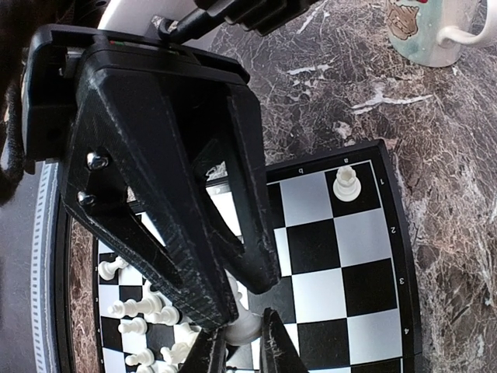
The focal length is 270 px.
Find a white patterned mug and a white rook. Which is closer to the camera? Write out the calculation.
White patterned mug: pixel (436, 32), depth ≈ 13.3 cm
White rook: pixel (346, 185), depth ≈ 15.5 cm
Depths: 13.3 < 15.5
Closer to the camera: white patterned mug
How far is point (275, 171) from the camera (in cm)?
18.6
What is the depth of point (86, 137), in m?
0.069
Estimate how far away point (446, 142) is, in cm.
15.4
